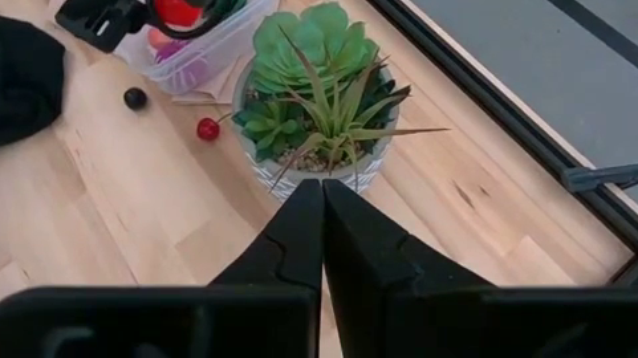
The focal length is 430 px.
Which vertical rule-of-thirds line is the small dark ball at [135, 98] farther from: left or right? Right
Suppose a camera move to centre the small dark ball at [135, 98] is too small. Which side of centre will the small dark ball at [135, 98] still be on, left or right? Left
